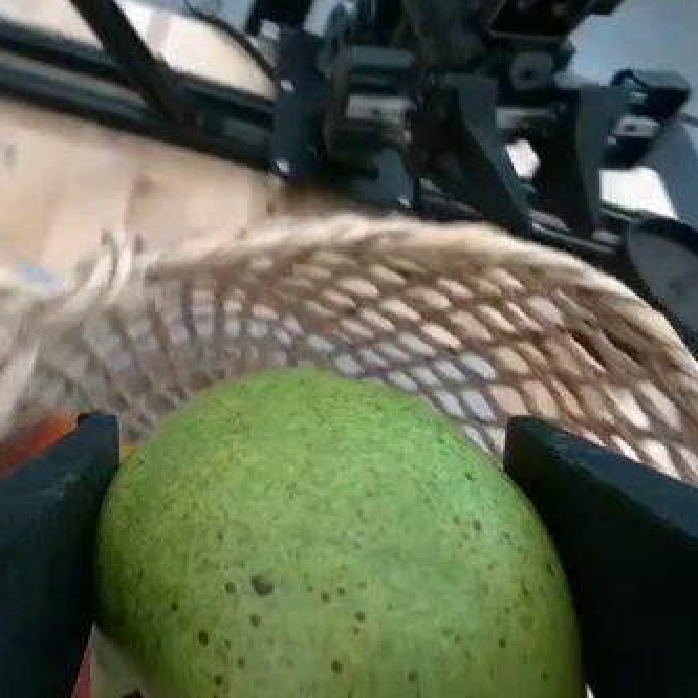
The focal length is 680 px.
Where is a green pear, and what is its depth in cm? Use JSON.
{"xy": [325, 520], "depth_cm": 7.8}
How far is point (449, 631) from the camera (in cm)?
7.2
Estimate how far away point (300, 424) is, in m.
0.088
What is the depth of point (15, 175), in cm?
47.4
